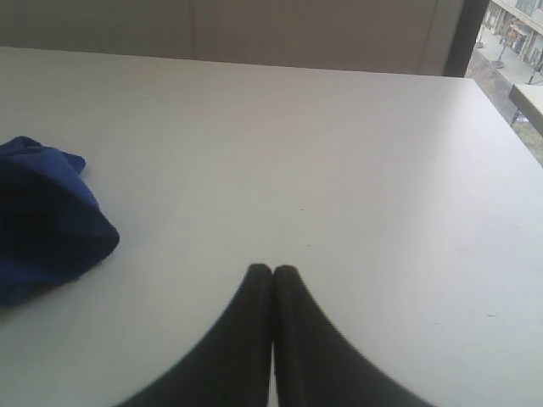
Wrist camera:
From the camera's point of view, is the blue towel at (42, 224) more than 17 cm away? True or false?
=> true
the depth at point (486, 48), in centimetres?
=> 266.8 cm
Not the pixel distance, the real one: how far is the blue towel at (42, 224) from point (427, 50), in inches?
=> 40.1 in
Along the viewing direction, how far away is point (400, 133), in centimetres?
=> 53.5 cm
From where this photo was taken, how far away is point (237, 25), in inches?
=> 35.9 in
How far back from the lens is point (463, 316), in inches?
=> 12.0 in
